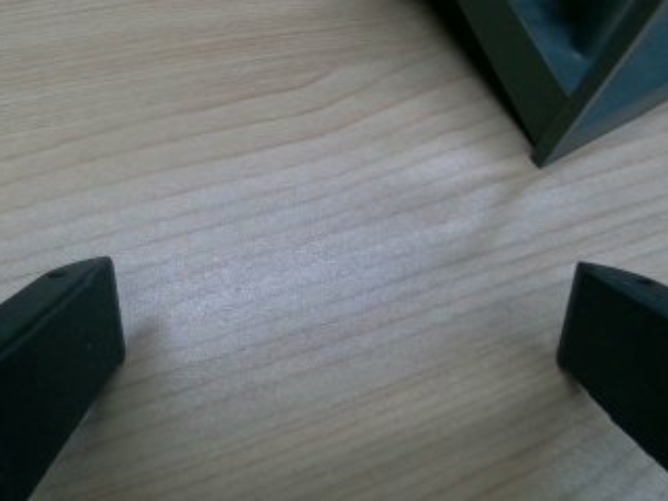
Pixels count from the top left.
Looking through the camera, the point at (21, 332) is about 2.2 in away.
The scene depth at the point at (80, 147) is 4.6 in.
The estimated depth of the point at (42, 458) from the camera is 2.3 in.
Between the point at (49, 428) and the point at (232, 63), the lens is nearest to the point at (49, 428).
The depth of the point at (270, 130) is 4.9 in.
In camera coordinates, the point at (495, 366) has a depth of 4.0 in.
